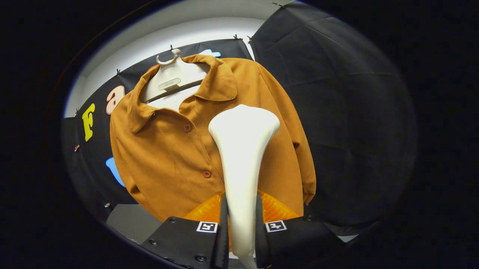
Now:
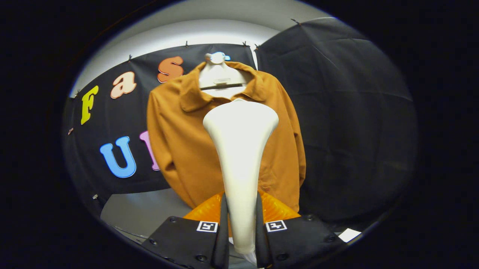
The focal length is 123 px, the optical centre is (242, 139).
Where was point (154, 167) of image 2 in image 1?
hidden
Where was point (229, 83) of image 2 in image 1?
[181, 84]
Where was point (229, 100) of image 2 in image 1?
[173, 110]
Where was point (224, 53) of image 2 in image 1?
[212, 50]
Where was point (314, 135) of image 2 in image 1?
[329, 134]
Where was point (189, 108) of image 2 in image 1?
[135, 128]
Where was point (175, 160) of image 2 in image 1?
[137, 183]
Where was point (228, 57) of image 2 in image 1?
[218, 54]
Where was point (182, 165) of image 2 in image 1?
[144, 191]
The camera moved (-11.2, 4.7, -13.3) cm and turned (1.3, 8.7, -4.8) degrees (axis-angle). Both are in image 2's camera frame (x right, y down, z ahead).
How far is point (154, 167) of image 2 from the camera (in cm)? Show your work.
Match in image 1: hidden, so can't triangulate
Estimated depth ≈ 71.7 cm
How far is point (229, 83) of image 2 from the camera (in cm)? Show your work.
Match in image 1: (181, 84)
Lens distortion: too large to triangulate
Estimated depth ≈ 31.9 cm
